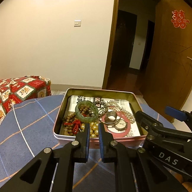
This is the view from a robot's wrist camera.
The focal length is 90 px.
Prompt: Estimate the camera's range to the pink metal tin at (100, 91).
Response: 261 millimetres

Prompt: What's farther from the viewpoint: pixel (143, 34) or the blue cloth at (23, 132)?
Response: pixel (143, 34)

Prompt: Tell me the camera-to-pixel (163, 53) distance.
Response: 944 millimetres

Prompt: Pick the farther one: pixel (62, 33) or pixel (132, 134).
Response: pixel (62, 33)

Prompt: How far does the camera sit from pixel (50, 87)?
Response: 1379 millimetres

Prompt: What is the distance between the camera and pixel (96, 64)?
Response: 1225 millimetres

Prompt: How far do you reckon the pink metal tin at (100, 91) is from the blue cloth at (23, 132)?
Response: 240 millimetres

